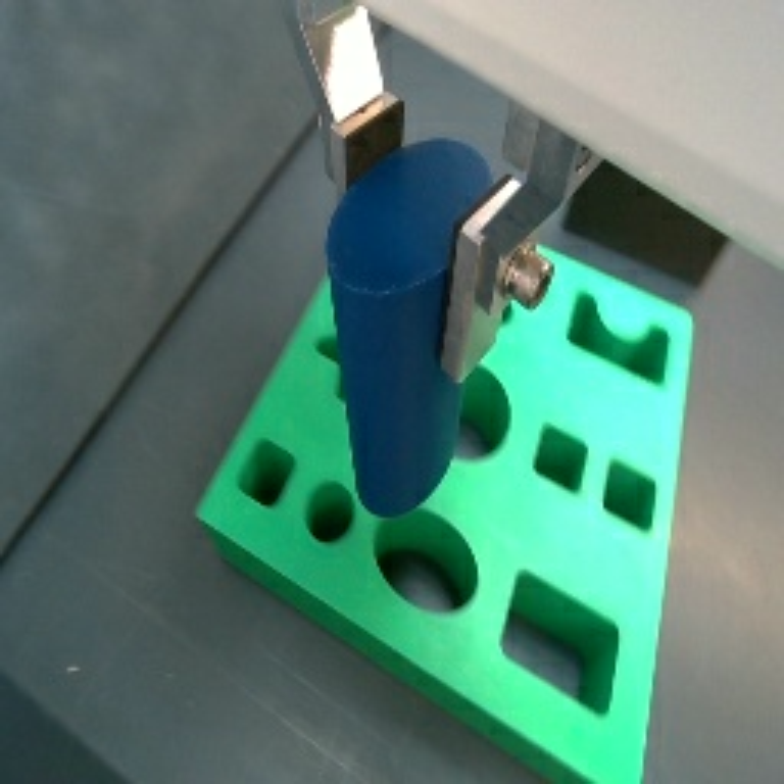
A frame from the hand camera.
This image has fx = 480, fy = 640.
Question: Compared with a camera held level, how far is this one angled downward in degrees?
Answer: 56 deg

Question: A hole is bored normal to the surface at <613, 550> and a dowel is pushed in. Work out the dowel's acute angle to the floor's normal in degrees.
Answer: 0 deg

